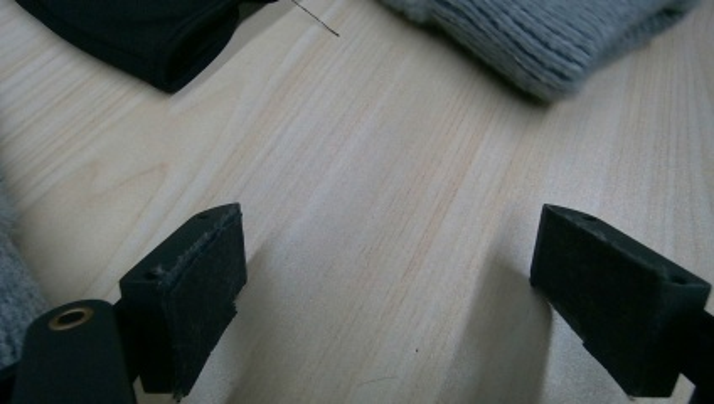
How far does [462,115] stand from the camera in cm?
13.3

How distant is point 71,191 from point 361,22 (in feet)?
0.412

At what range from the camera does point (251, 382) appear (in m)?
0.093

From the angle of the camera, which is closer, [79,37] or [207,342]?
[207,342]

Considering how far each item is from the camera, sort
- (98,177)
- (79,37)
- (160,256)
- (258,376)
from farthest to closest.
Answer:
(79,37) → (98,177) → (258,376) → (160,256)

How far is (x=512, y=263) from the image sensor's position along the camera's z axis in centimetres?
10.8

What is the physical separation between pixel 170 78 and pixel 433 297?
11.9cm

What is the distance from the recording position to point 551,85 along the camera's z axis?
122mm

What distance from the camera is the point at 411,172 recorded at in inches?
4.80

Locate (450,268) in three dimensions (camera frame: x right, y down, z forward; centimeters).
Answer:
(2.7, 1.9, 10.7)

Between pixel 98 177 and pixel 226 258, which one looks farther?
pixel 98 177

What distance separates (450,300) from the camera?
0.337 feet

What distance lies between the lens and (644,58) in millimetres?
148

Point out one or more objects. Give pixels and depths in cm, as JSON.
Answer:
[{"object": "black glove", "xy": [143, 32], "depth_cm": 13.3}, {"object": "dragged mitten", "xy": [539, 32], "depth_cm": 12.1}]

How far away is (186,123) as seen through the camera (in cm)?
13.0

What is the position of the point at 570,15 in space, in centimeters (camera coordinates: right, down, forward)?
(7.2, -6.3, 12.3)

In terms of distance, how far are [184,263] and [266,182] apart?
0.056 m

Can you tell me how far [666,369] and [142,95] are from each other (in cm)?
16.6
